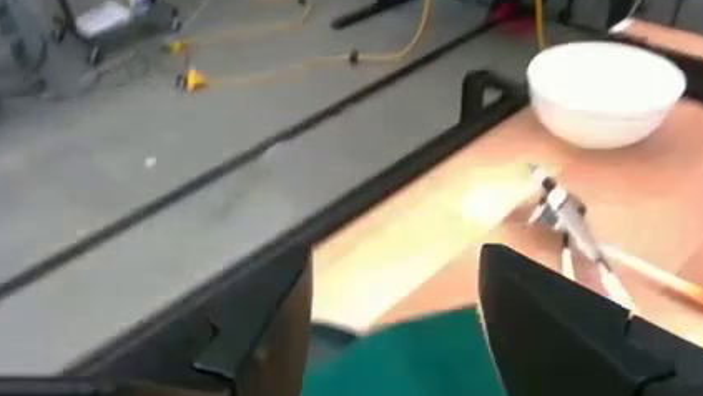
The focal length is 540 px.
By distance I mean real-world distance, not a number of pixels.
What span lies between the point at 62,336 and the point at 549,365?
67.83 inches

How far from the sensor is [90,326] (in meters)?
1.550

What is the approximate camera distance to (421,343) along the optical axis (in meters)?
0.381

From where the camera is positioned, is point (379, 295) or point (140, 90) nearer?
point (379, 295)

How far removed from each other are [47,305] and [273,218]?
74.6cm

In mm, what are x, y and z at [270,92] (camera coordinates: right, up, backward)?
(-392, 505, -2543)

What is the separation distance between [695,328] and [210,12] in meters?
3.497

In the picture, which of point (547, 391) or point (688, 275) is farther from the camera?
point (688, 275)

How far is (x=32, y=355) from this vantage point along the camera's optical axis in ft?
4.872

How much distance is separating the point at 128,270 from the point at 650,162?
5.118 feet

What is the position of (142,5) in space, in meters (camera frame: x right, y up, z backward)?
(-1.308, 1.197, -3.253)

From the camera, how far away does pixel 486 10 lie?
306.5cm

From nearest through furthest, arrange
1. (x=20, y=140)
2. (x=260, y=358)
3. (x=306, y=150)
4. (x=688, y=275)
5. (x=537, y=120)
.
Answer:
(x=260, y=358)
(x=688, y=275)
(x=537, y=120)
(x=306, y=150)
(x=20, y=140)

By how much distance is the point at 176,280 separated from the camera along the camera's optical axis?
5.459 ft

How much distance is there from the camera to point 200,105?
250.6 centimetres

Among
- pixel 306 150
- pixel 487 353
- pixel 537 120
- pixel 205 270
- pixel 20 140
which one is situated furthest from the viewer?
pixel 20 140

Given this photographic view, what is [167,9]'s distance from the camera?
3289mm

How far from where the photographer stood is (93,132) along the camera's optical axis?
95.22 inches

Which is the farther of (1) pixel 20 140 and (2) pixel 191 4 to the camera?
(2) pixel 191 4

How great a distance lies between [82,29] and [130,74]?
551 millimetres

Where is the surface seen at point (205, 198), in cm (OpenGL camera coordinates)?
(-53.9, -0.2, -196.1)

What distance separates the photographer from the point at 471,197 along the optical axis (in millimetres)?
547

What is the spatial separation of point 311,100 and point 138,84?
99.0cm
